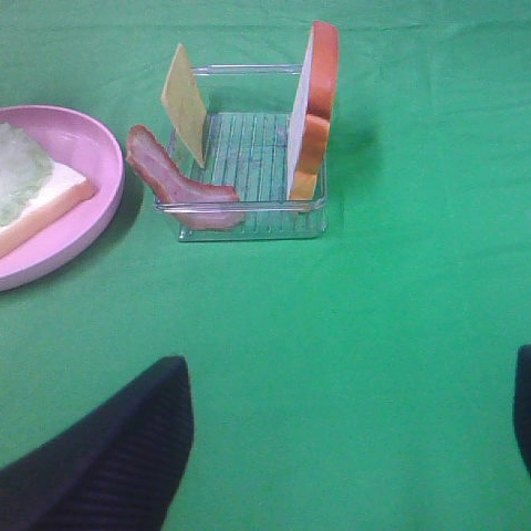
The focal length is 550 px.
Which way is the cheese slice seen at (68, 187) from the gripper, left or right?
left
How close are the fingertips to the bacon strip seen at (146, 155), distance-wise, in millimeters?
348 mm
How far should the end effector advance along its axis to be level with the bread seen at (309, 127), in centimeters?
31.8 cm
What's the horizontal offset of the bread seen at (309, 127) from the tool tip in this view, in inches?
left 0.9 in
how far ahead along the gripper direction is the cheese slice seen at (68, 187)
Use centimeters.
36.0 cm
